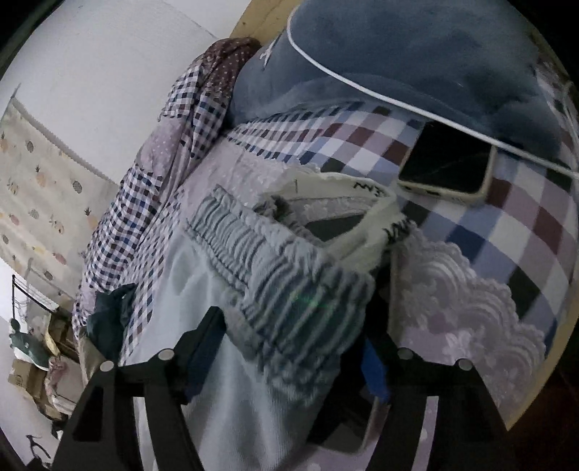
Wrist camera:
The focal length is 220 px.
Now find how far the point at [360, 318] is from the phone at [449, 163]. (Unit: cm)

Approx. 13 centimetres.

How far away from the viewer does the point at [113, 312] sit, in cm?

Approx. 45 centimetres.

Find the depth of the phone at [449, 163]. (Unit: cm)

Approx. 12 centimetres.

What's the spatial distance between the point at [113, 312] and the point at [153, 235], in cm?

Approx. 33 centimetres.

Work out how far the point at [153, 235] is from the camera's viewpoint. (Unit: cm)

Approx. 70 centimetres.

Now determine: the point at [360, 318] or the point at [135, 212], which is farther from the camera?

The point at [135, 212].

